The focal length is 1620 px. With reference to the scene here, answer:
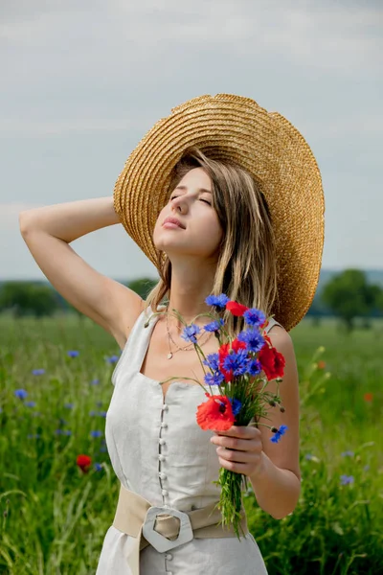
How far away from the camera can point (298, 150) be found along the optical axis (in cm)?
514

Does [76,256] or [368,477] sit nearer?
[76,256]

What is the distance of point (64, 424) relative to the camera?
8.52 metres

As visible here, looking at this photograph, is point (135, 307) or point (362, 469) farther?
point (362, 469)

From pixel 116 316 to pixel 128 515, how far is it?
0.75 meters

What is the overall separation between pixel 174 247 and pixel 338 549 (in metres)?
3.05

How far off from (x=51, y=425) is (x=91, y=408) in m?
0.23

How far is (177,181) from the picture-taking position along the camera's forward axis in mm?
5117

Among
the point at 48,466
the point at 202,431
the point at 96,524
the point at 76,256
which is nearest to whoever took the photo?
the point at 202,431

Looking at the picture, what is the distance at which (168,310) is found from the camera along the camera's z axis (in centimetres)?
476

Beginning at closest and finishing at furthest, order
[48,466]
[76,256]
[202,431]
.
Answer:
1. [202,431]
2. [76,256]
3. [48,466]

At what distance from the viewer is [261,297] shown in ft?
14.9

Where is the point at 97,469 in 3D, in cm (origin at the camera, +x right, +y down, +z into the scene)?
(-43, 83, 744)

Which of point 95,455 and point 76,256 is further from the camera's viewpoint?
point 95,455

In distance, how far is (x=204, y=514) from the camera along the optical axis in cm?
429

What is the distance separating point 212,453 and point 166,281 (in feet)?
2.99

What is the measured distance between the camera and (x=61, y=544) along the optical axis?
6.50 meters

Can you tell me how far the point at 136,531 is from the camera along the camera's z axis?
4.39m

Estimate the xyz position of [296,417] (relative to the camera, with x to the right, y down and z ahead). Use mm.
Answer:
(287, 355, 4430)

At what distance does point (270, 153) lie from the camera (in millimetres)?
5035

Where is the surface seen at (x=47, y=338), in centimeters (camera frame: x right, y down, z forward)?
(-88, 31, 988)

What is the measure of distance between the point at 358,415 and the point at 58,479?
6.15 metres

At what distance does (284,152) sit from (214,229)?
71 cm
